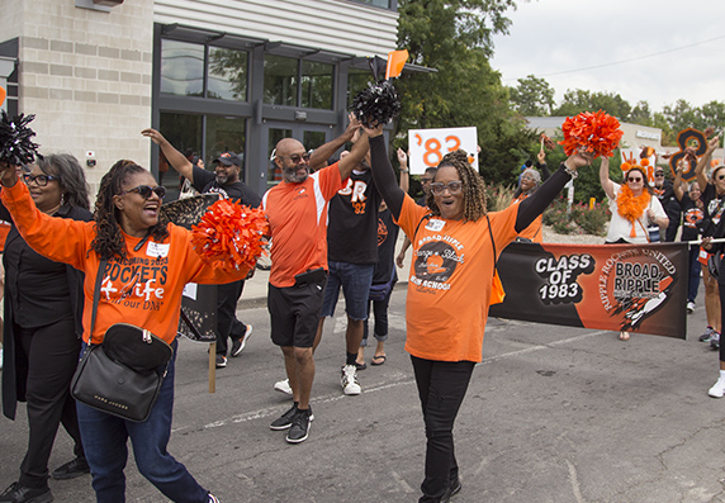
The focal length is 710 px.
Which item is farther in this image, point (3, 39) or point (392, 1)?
point (392, 1)

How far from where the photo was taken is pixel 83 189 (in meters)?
4.19

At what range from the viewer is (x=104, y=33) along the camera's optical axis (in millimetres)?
13035

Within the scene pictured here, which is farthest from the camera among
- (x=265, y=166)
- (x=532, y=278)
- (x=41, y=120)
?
(x=265, y=166)

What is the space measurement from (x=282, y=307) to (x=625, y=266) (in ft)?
12.6

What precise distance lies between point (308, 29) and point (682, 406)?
42.3 ft

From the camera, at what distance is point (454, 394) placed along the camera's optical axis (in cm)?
372

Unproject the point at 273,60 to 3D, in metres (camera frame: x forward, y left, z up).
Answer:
(16.26, 2.04, 4.39)

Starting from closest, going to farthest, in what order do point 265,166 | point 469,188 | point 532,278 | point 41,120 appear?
point 469,188, point 532,278, point 41,120, point 265,166

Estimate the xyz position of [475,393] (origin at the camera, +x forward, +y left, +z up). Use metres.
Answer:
(6.17, -1.00, -1.24)

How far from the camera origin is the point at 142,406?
10.4 ft

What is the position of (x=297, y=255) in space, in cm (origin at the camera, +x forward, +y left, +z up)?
(503, 46, -3)

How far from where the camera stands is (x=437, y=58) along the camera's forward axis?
2424 cm

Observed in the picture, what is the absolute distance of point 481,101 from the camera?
25585 millimetres

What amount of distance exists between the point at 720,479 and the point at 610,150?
2.31 m

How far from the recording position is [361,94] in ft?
12.9

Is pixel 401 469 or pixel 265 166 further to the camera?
pixel 265 166

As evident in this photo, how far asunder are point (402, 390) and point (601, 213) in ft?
51.2

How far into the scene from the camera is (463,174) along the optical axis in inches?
147

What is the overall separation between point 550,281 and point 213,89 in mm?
10266

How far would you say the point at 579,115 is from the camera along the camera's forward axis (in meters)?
3.82

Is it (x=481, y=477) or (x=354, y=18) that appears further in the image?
(x=354, y=18)

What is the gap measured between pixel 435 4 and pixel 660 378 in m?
18.6
